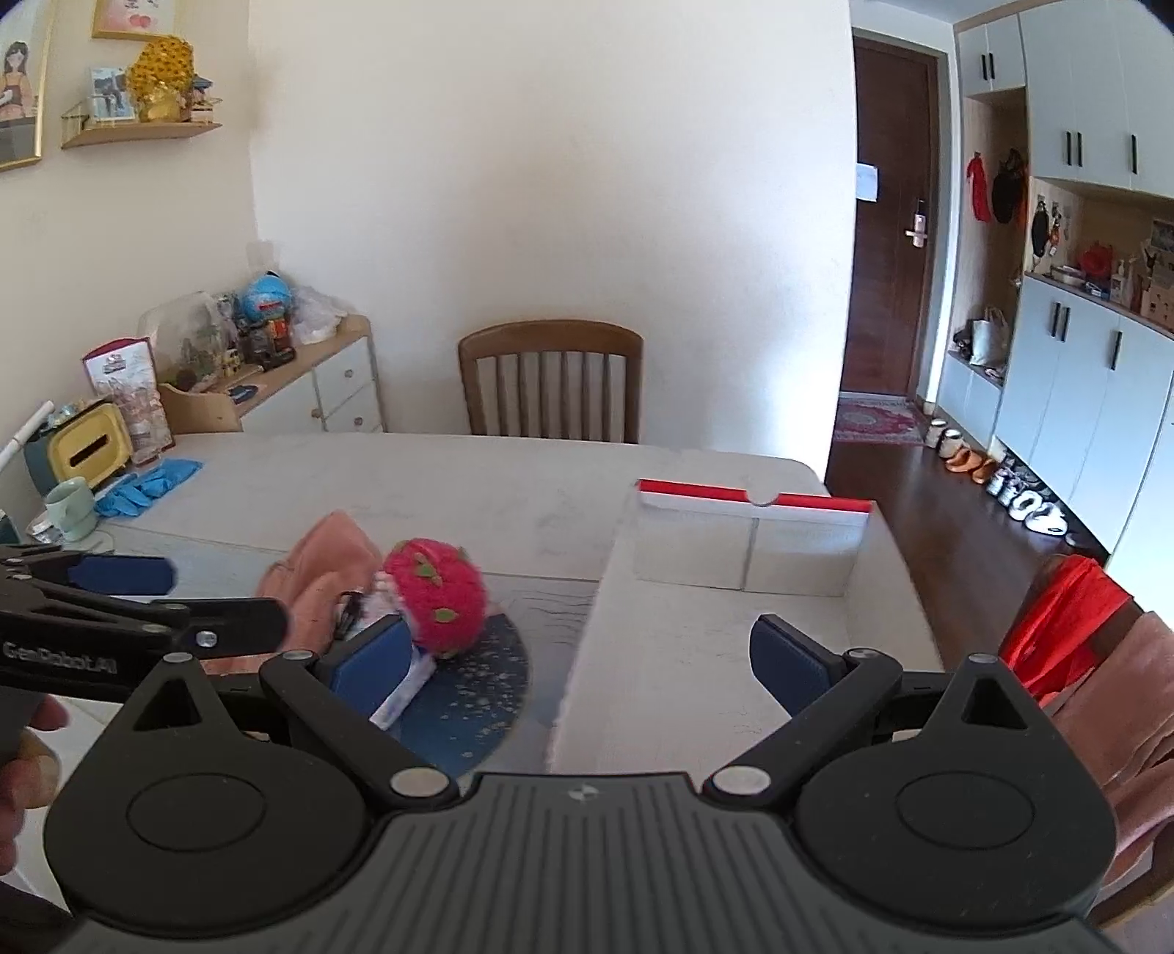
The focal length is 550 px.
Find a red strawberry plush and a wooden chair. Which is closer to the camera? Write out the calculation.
Red strawberry plush: at (437, 595), depth ≈ 38.1 cm
Wooden chair: at (551, 382), depth ≈ 135.6 cm
Compare the depths: 38.1 < 135.6
Answer: red strawberry plush
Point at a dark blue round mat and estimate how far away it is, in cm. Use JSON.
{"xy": [485, 698], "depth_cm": 39.0}
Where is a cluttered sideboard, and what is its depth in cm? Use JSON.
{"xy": [309, 382], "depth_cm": 112.3}
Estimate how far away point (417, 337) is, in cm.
140.5
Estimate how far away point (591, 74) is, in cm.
102.1
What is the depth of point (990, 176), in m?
1.95
